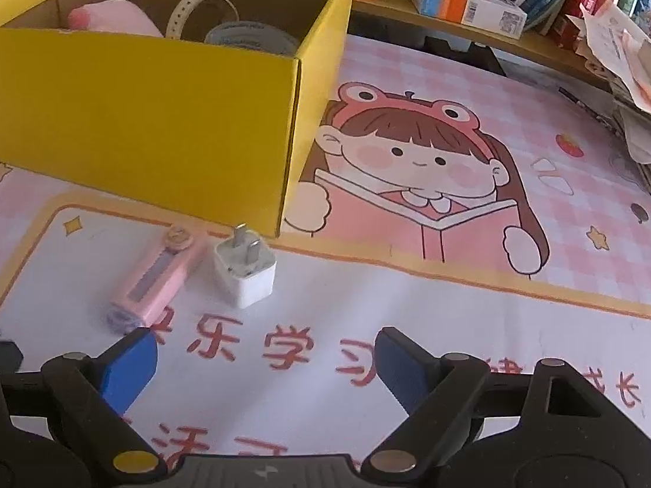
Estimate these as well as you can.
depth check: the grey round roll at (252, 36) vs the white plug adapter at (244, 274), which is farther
grey round roll

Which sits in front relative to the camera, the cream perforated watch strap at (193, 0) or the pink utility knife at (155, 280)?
pink utility knife

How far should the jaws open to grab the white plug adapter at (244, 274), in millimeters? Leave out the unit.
31

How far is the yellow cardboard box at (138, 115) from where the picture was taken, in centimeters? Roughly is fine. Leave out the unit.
22

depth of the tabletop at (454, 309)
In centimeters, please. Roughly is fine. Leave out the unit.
24

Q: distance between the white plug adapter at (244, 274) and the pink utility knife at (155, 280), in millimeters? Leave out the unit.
47

